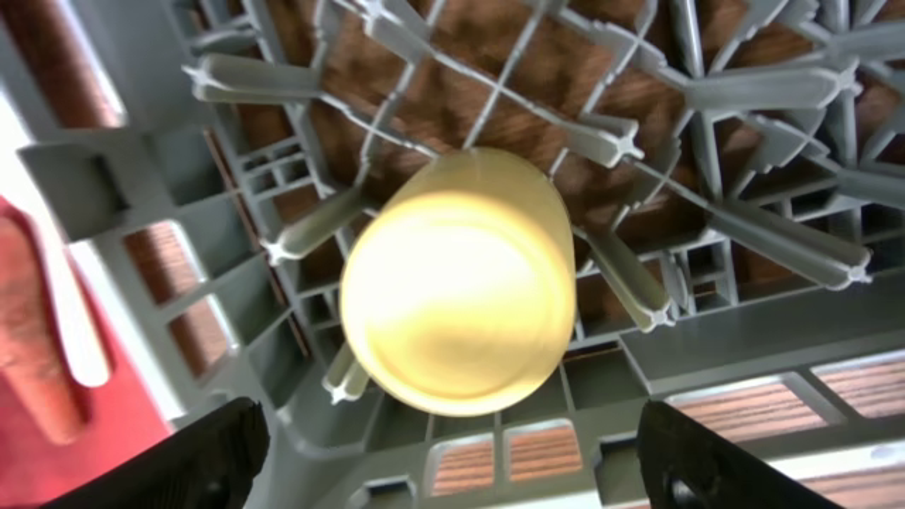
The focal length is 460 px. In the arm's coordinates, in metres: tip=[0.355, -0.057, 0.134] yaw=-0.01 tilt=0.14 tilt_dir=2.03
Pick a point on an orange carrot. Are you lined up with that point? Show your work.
Orange carrot: pixel (30, 359)
Going straight down, the gripper lands at: (452, 371)
Error right in the image ~ -0.243 m
Error up in the image ~ -0.071 m, ignoring height (the point only appears above the landing spot because of the viewpoint)
Image right, in the arm's axes = (cos(yaw), sin(yaw)) = (cos(-0.01), sin(-0.01)) = (1.000, -0.010)
Image up, in the arm's axes = (-sin(yaw), cos(yaw)) = (0.010, 1.000)
Move = error right * image right + error up * image up = -0.243 * (1.000, -0.010) + (-0.071) * (0.010, 1.000) = (-0.244, -0.069) m
Goal = tip + move = (0.355, -0.057) + (-0.244, -0.069) = (0.111, -0.126) m
Length of the move = sqrt((-0.244)**2 + (-0.069)**2) = 0.254 m
Lined up (within 0.02 m)? 0.254 >= 0.02, so no
